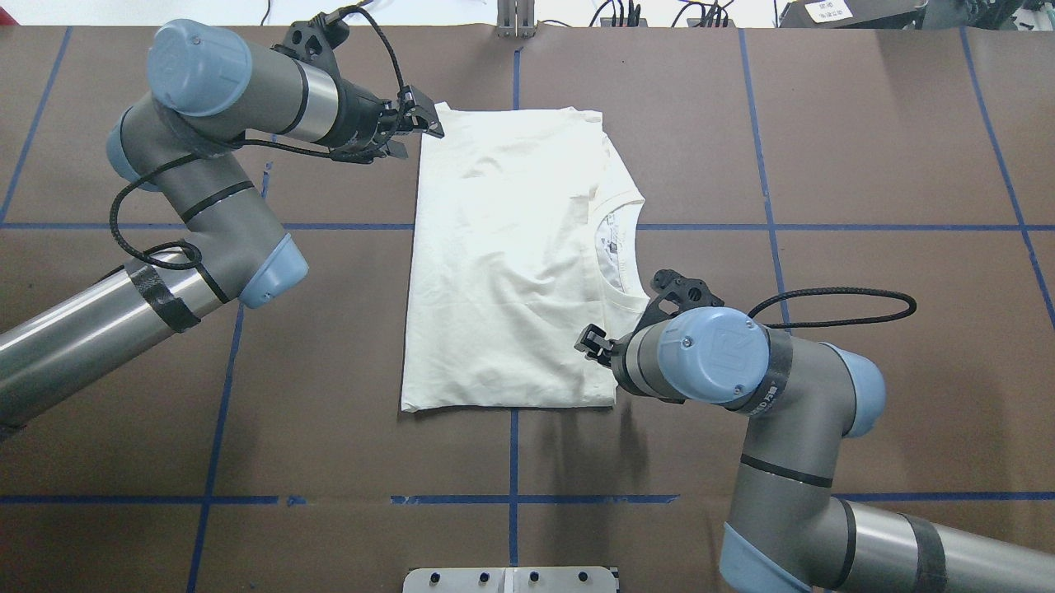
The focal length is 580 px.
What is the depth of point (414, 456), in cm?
77.3
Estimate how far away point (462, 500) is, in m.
0.759
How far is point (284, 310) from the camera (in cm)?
84.7
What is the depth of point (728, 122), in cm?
97.5
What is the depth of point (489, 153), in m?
0.921
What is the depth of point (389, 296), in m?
0.857
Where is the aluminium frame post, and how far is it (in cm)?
(515, 18), 99.0 cm
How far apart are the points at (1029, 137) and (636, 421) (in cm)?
84.4
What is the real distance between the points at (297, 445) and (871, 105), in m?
1.058
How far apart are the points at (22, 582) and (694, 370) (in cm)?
84.9
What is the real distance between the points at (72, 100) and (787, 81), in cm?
122.1
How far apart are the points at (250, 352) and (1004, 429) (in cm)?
106.0
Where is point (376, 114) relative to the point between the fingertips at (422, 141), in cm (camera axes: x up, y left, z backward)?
-0.6, 2.6, 13.0
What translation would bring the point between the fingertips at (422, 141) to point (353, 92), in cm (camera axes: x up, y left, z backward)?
0.9, 4.4, 15.6
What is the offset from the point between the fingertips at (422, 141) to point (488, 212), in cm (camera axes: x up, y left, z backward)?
-7.6, -7.8, -12.6
